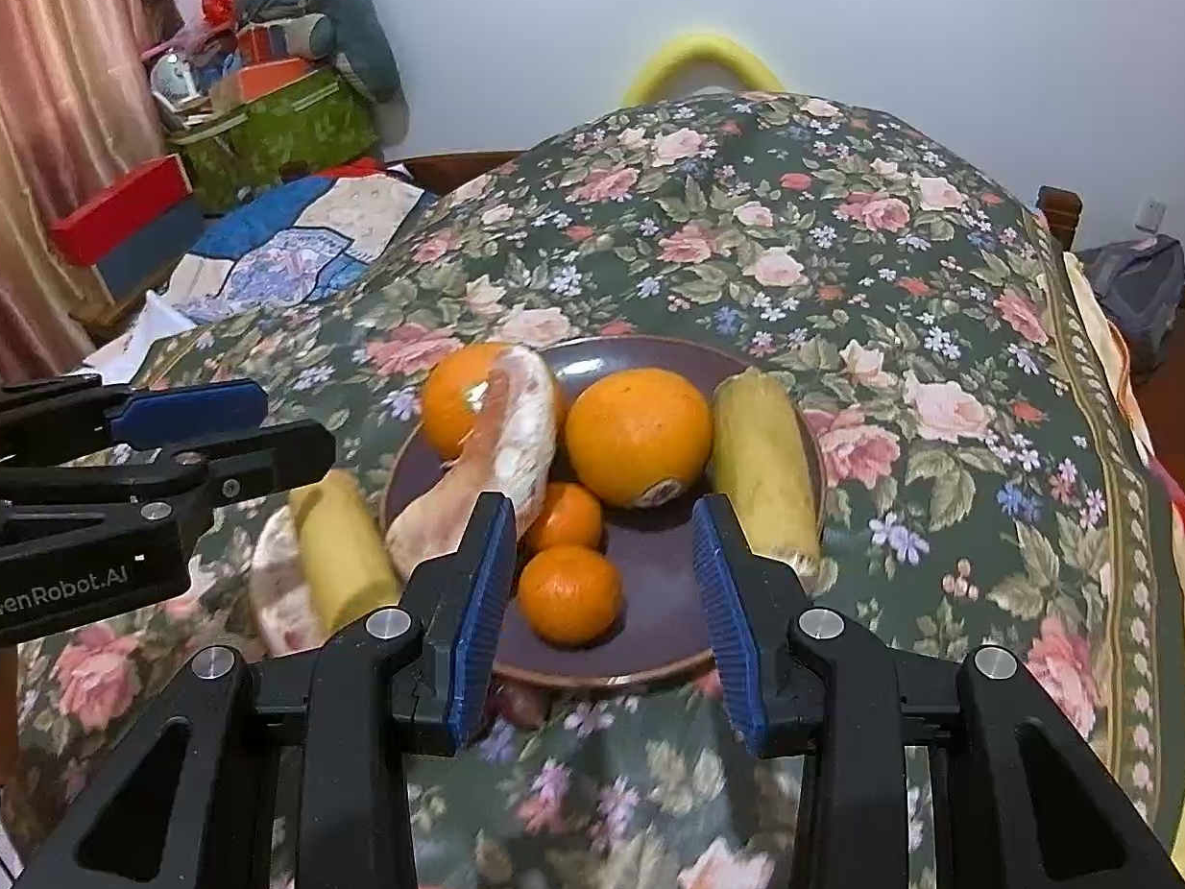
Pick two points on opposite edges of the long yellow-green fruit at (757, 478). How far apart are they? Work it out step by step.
Real span: about 3.6 cm
Endpoints: (713, 486), (809, 469)
Apparent span = sqrt((809 - 713)^2 + (486 - 469)^2) = 97 px
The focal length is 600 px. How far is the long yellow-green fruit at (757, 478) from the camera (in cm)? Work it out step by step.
Depth = focal length * real span / apparent span = 600 * 3.6 / 97 = 22.3 cm
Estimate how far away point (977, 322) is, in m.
0.334
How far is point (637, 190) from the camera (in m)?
0.510
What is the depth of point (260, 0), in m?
1.255
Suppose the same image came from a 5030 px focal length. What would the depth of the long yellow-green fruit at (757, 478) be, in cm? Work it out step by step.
Depth = focal length * real span / apparent span = 5030 * 3.6 / 97 = 186.7 cm
